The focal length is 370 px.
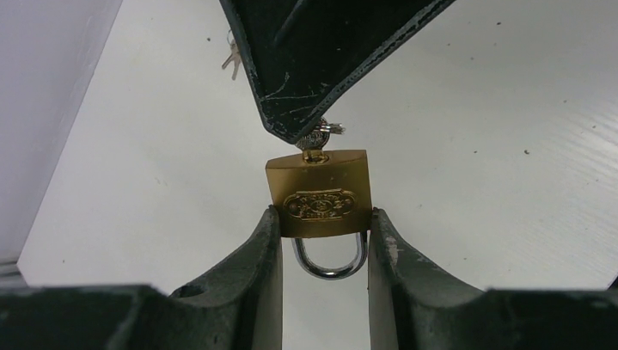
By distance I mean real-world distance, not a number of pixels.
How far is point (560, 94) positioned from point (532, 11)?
0.07 metres

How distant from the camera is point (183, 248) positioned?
47.8 centimetres

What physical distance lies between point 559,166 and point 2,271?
2.885 ft

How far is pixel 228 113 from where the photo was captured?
45.3 cm

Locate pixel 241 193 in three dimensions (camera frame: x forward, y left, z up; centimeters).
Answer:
(43.4, 7.7, -2.1)

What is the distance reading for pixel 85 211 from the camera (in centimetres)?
60.2

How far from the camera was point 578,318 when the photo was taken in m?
0.03

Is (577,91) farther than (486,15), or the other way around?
(486,15)

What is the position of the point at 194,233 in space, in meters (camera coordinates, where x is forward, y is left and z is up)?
(0.470, 0.140, -0.072)

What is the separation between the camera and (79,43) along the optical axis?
0.61 meters

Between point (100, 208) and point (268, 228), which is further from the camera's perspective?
point (100, 208)

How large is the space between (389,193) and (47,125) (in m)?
0.60

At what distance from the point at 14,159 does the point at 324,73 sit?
2.344ft

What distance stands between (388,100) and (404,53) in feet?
0.15

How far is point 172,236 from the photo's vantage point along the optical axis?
19.32 inches

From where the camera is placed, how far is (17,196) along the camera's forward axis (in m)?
0.67

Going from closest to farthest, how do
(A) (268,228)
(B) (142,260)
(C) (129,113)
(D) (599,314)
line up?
(D) (599,314) → (A) (268,228) → (B) (142,260) → (C) (129,113)

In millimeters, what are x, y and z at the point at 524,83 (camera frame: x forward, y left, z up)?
(284, -173, 73)

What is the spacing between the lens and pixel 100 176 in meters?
0.59

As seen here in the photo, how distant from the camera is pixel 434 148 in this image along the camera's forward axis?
12.56 inches

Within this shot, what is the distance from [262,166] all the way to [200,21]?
223 millimetres

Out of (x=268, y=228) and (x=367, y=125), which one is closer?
(x=268, y=228)

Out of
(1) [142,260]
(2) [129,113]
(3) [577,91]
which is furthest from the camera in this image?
(2) [129,113]
